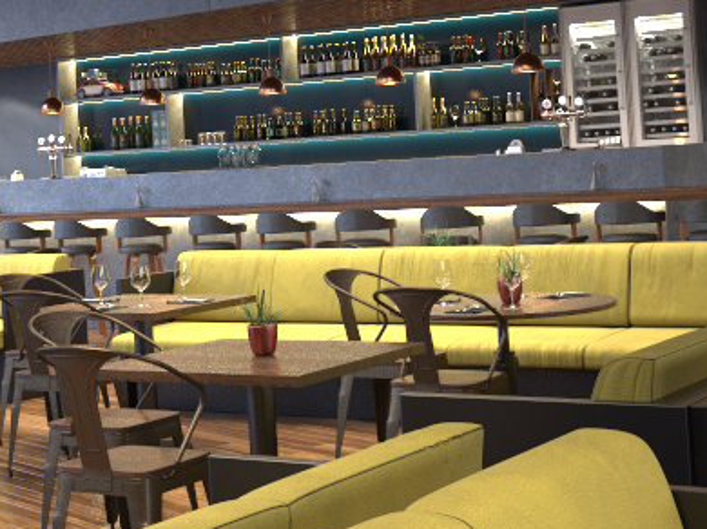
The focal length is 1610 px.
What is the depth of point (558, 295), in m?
7.373
